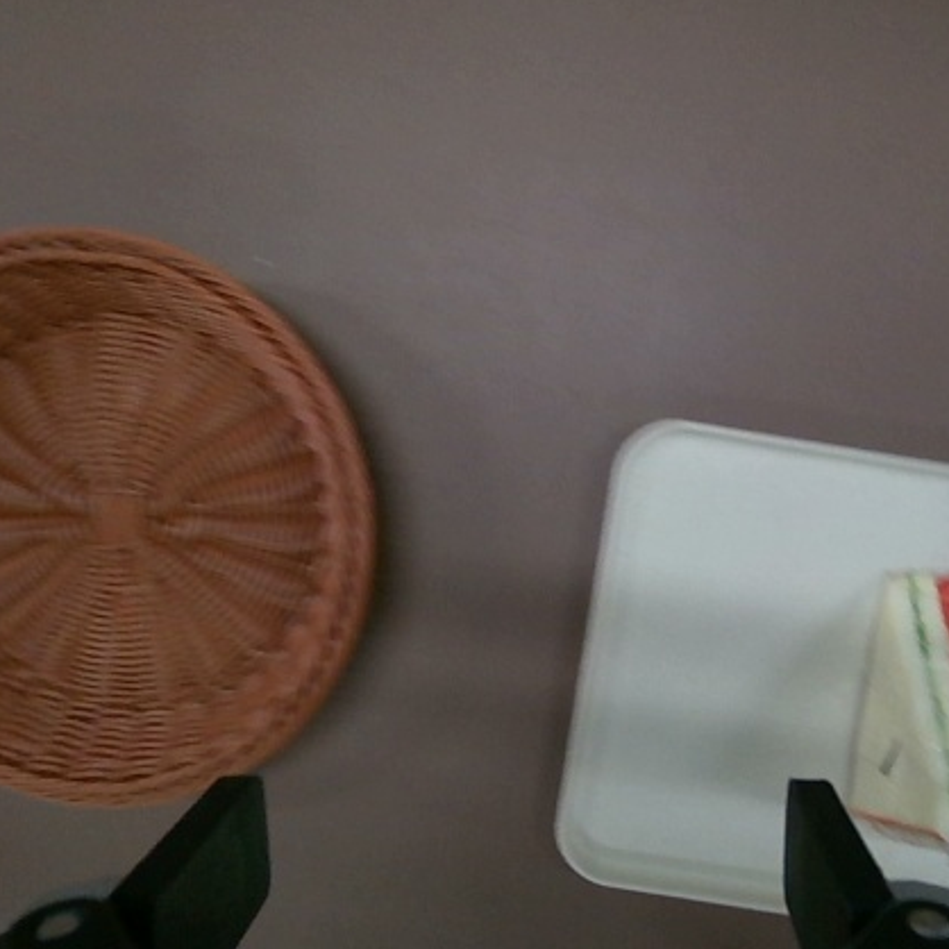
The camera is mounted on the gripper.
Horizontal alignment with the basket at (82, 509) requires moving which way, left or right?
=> left
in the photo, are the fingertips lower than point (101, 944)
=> no
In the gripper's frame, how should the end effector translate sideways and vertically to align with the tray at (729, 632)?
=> right by 9 cm / down by 7 cm
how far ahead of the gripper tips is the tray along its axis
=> roughly 32 cm
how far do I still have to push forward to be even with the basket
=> roughly 32 cm
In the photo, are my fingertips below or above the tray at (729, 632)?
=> below
